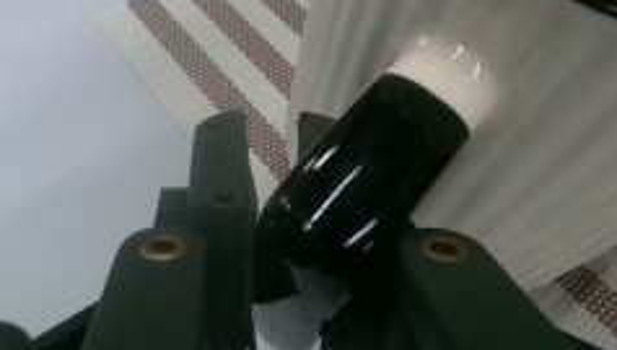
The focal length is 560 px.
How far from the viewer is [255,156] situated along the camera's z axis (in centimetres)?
18.5

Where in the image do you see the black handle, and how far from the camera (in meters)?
(361, 167), 0.073 meters

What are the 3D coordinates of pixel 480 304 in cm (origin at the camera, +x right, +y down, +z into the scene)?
(1.8, 1.4, 6.6)

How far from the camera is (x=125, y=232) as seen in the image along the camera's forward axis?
6.54 inches

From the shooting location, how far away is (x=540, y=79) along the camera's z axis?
7.2 cm

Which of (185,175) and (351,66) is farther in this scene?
(185,175)

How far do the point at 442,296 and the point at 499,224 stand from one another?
38mm

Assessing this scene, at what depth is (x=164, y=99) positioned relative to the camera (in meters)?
0.19

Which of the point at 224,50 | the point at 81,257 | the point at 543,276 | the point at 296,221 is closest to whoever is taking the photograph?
the point at 296,221

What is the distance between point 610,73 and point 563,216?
0.03 metres

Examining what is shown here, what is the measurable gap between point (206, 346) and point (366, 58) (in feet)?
0.16

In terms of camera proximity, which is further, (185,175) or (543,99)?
(185,175)

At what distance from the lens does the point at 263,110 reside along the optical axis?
0.20 metres

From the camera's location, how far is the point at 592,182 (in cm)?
8.7

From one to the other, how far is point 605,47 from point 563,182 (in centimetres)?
2.7

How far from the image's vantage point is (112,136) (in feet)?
0.60

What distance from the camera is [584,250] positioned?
11.1 cm

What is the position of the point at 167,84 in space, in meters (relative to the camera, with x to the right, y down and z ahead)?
(-0.051, -0.032, 0.195)
